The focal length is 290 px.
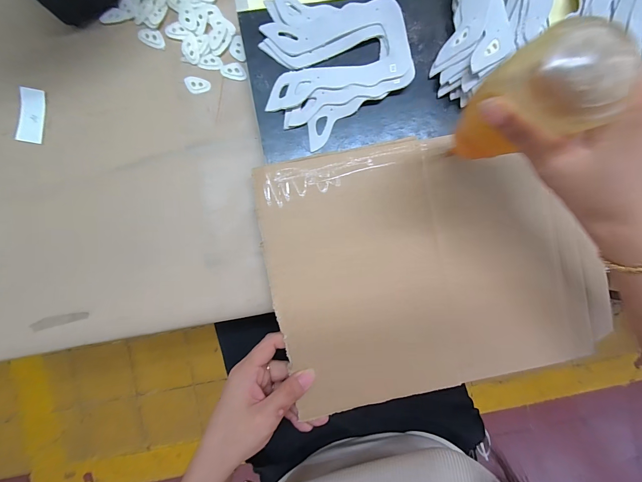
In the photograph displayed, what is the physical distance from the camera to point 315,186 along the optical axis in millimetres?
278

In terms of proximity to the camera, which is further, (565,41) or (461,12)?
(461,12)

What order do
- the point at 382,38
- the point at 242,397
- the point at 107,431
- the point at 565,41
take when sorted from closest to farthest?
the point at 565,41 < the point at 242,397 < the point at 382,38 < the point at 107,431

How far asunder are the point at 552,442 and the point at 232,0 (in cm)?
167.2

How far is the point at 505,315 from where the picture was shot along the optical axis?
29.0cm

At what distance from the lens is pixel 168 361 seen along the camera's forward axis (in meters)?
1.008

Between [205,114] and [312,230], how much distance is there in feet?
0.532

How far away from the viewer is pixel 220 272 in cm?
29.5

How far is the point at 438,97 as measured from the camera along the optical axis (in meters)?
0.281

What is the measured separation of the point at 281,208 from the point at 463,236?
0.594ft

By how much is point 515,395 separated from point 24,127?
1460 millimetres

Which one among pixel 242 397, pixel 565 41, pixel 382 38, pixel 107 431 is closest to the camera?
pixel 565 41

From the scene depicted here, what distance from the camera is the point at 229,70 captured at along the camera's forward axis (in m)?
0.296

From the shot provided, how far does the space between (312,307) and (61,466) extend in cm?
135.2

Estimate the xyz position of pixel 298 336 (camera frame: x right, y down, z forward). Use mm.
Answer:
(-22, 91, 279)

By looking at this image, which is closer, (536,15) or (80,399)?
(536,15)

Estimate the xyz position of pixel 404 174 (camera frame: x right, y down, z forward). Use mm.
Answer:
(81, -64, 284)

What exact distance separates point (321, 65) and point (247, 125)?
9.2 cm

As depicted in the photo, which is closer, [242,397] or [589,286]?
[242,397]

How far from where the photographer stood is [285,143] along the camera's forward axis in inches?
11.00

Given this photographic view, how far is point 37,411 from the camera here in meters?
1.002

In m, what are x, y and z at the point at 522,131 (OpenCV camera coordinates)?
(0.119, -0.065, 0.172)

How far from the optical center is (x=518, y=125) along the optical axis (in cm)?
17.0
